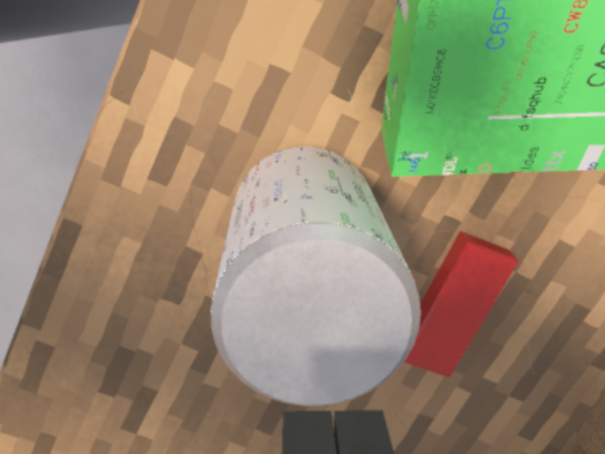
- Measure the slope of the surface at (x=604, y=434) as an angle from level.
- Roughly 90°
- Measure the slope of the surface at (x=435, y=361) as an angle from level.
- Roughly 0°
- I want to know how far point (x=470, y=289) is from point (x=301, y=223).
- Roughly 0.15 metres
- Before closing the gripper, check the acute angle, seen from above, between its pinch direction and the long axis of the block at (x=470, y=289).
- Roughly 67°
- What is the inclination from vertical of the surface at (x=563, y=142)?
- Roughly 64°
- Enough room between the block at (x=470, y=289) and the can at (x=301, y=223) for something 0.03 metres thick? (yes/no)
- Yes
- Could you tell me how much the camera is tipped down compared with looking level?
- Roughly 67°
